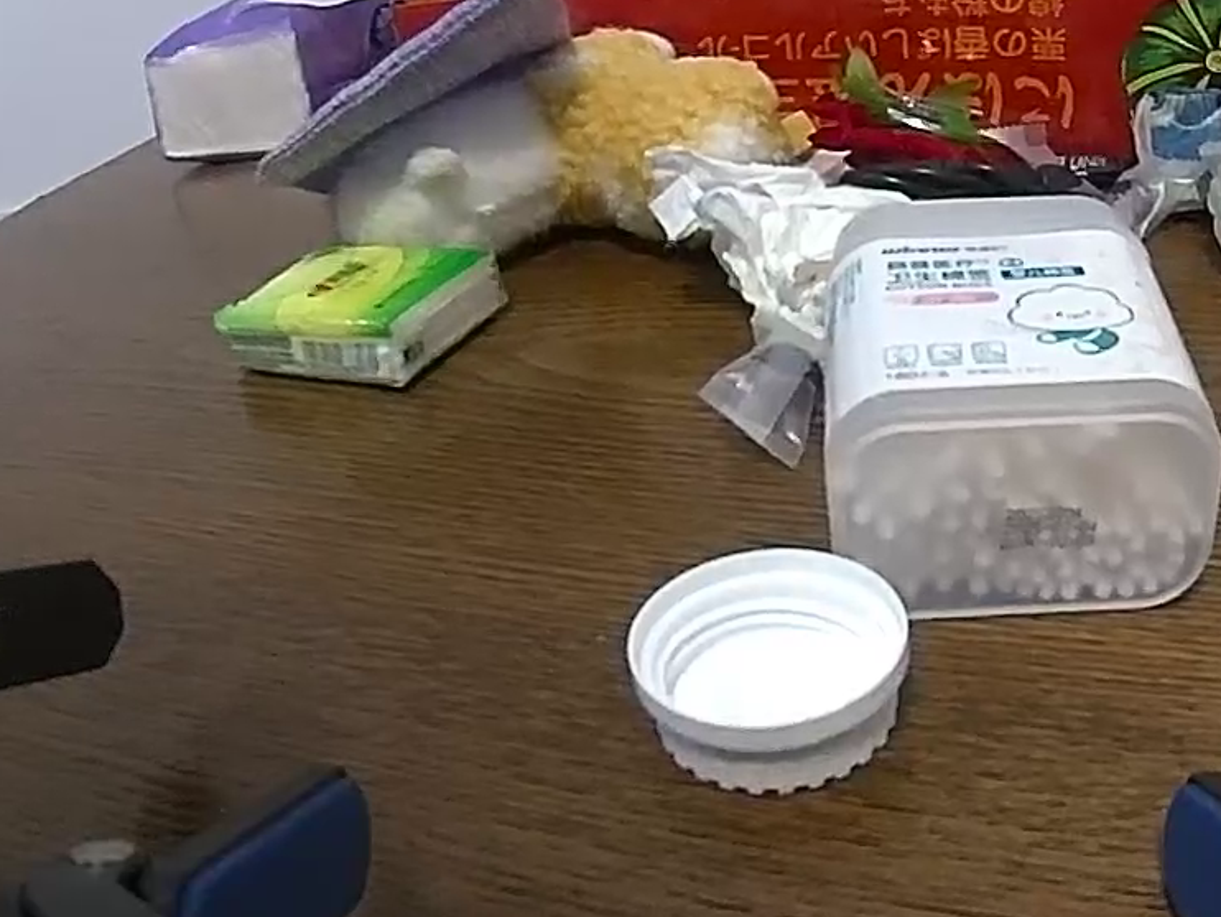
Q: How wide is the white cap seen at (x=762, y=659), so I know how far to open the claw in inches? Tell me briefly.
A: About 1.6in across.
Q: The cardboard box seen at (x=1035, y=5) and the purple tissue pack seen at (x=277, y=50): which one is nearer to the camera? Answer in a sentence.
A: It's the cardboard box.
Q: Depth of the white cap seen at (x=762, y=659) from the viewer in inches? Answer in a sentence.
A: That's 7.0in.
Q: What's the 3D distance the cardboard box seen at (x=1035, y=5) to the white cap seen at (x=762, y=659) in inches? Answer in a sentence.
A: The distance is about 10.6in.
